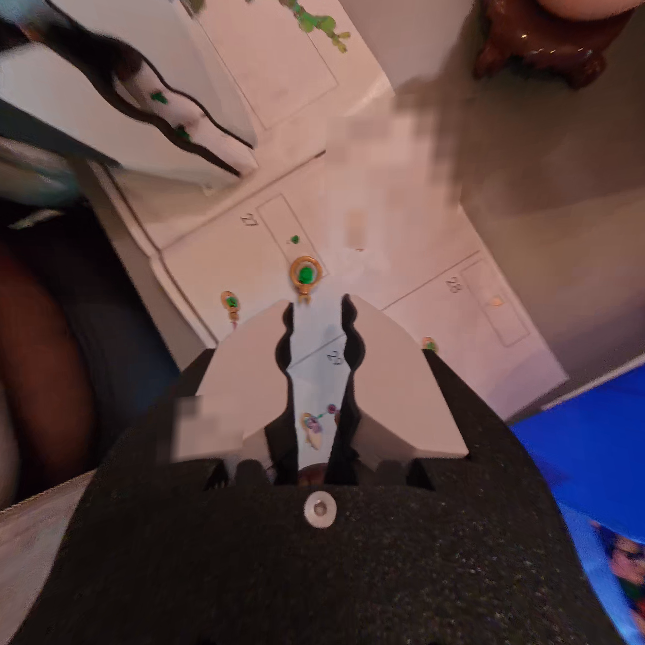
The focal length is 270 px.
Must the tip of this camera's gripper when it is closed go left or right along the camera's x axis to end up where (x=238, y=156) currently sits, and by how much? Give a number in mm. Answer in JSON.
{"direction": "left", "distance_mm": 48}

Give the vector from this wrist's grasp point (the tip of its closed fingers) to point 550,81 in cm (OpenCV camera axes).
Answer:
(14.2, -13.8, 2.3)

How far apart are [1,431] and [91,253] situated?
13.8 centimetres

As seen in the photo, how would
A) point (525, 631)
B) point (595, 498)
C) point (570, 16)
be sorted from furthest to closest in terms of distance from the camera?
1. point (570, 16)
2. point (595, 498)
3. point (525, 631)

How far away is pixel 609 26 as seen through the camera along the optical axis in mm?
139

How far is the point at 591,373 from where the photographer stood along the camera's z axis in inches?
6.54

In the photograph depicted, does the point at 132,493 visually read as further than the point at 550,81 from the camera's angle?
No

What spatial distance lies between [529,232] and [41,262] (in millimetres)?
339

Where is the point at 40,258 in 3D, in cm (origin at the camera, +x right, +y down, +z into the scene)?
(-21.2, -4.8, 20.3)

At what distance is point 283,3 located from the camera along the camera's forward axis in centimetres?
16.2

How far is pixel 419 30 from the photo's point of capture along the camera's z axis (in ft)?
0.540

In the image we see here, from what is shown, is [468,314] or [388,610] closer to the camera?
[388,610]

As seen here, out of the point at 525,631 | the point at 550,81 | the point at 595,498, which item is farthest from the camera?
the point at 550,81

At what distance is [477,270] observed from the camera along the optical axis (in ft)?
0.543

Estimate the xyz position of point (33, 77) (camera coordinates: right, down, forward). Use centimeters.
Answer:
(-11.0, -9.4, 10.3)

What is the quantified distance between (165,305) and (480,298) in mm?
191

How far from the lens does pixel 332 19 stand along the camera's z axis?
0.163 meters

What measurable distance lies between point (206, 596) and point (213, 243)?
15.8 centimetres

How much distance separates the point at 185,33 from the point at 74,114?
0.187 ft

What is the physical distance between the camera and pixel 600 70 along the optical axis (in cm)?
15.3

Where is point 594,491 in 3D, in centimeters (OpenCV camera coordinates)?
(9.6, 6.0, 9.6)

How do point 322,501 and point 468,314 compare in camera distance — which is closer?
point 322,501

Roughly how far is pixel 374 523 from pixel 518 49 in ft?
0.751

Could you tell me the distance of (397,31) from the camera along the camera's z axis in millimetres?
164

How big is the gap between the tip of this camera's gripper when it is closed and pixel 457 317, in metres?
0.087

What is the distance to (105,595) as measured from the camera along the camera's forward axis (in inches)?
1.57

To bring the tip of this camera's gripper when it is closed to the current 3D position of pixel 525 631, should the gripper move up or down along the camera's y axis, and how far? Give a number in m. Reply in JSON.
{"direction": "down", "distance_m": 0.053}
